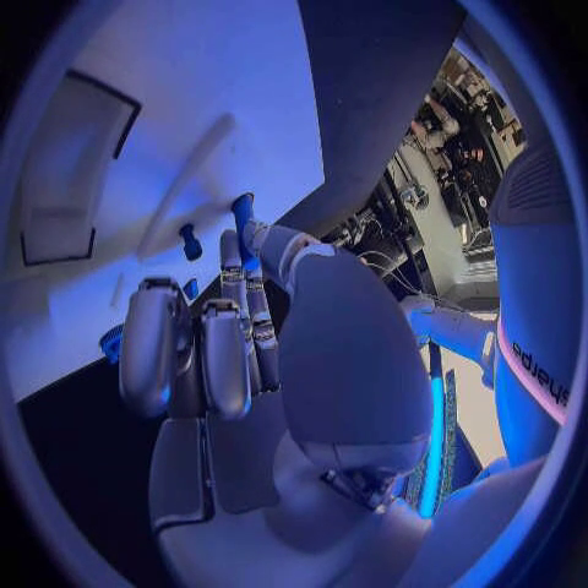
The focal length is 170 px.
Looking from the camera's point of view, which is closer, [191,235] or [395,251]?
[191,235]

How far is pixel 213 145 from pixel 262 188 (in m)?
0.070

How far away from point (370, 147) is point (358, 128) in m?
0.072

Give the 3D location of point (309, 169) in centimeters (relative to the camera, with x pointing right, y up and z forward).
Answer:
(2.1, 10.9, 16.1)

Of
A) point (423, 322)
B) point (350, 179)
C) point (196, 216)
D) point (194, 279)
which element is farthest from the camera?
point (423, 322)

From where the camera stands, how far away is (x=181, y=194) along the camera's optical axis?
0.274ft

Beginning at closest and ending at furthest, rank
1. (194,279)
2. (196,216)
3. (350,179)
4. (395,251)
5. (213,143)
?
(213,143), (196,216), (194,279), (350,179), (395,251)

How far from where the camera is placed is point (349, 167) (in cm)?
21.5

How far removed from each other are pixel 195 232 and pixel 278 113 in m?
0.097

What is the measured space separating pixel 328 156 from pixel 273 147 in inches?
3.39

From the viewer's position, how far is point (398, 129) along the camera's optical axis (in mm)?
169

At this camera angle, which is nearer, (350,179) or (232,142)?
(232,142)

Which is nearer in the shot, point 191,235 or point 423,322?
point 191,235

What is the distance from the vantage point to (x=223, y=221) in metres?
0.138

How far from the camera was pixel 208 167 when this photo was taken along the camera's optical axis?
83mm

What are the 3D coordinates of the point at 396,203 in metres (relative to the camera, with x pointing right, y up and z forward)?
(0.410, 0.277, 0.521)

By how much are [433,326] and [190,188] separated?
1.875 feet

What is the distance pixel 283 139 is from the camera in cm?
10.3

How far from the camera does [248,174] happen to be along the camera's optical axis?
11.3 cm

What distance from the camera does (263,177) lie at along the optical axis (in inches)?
5.05

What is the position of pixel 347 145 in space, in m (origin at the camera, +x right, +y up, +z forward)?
(0.068, 0.140, 0.157)

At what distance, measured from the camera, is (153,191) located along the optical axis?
6.9 centimetres

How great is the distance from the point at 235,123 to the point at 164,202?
0.058m
